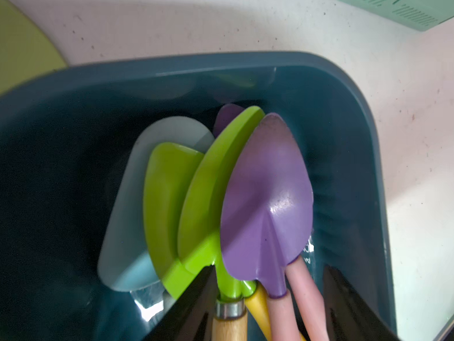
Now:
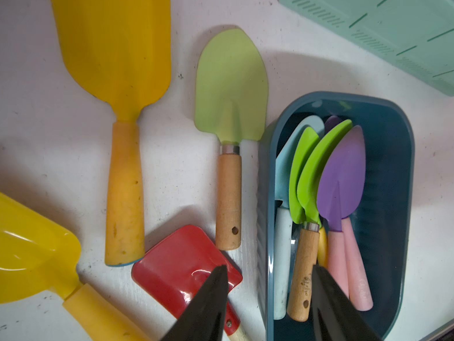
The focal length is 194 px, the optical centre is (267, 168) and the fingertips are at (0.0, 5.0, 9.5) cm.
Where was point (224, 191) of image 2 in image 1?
out of view
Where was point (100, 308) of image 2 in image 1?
out of view
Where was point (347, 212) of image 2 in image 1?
[295, 250]
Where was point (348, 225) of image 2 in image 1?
[300, 270]
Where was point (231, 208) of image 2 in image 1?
out of view
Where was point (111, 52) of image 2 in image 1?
out of view
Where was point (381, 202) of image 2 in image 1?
[346, 222]
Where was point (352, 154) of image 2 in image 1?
[280, 159]
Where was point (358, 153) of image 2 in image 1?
[291, 156]
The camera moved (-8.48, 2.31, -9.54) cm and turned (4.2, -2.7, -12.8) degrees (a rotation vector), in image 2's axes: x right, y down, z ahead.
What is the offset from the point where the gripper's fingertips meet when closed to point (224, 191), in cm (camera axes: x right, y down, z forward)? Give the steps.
In image 1: out of view, so can't triangulate
Depth ≈ 17.3 cm
Right of the camera = (x - centre x) · depth / focal length = (224 - 267) · 17.3 / 194 = -3.8 cm
Down from the camera = (y - centre y) · depth / focal length = (191 - 168) · 17.3 / 194 = 2.1 cm
From the fingertips = (right, down, depth) - fingertips = (-3.8, 2.1, 17.3) - (0.0, 5.0, 9.5) = (-3.8, -2.9, 7.8) cm
Would closing now pinch that exact spot? no
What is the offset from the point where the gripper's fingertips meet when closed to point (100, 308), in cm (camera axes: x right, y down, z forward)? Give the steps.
In image 1: out of view, so can't triangulate
Depth ≈ 15.7 cm
Right of the camera ≈ -13.5 cm
Down from the camera ≈ 10.6 cm
From the fingertips = (right, down, depth) - fingertips = (-13.5, 10.6, 15.7) - (0.0, 5.0, 9.5) = (-13.5, 5.6, 6.2) cm
Would closing now pinch that exact spot? no
